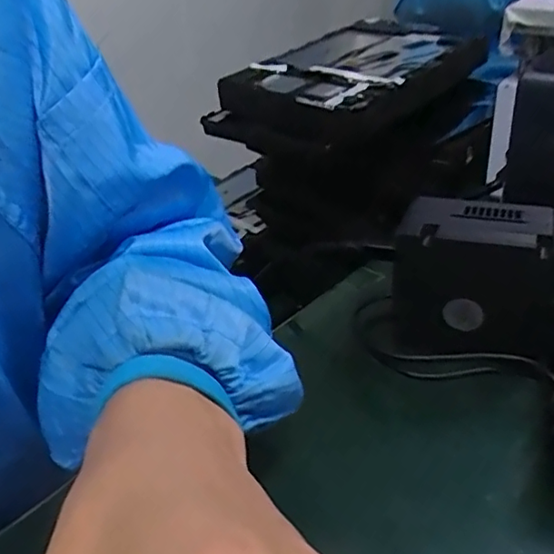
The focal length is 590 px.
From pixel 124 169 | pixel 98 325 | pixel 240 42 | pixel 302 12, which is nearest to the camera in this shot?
pixel 98 325

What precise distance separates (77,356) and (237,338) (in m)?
0.060

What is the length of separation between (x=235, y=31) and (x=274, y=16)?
135 mm

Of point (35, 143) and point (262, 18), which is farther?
point (262, 18)

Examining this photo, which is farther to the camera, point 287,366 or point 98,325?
point 287,366

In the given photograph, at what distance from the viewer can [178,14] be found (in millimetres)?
1449

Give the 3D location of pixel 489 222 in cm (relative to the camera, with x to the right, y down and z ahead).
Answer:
(10.6, -2.7, 29.3)

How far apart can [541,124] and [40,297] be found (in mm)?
266

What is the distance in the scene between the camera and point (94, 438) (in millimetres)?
172

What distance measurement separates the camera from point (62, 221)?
0.904ft

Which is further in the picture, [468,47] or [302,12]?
[302,12]

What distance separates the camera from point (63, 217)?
0.903 feet

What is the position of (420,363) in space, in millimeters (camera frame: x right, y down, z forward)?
(69, 41, 280)

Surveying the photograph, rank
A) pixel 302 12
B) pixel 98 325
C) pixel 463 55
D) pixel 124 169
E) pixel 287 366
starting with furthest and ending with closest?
pixel 302 12
pixel 463 55
pixel 124 169
pixel 287 366
pixel 98 325

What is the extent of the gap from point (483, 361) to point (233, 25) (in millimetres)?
1284

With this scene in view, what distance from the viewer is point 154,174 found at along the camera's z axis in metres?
0.291

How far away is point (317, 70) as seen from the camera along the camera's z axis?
0.520m

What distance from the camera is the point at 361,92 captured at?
477mm

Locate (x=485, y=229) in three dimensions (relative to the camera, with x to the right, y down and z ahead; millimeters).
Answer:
(103, -24, 290)

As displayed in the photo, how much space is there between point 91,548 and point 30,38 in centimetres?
21.7

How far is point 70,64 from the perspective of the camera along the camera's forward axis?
260mm

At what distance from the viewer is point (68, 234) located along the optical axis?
27.9 cm
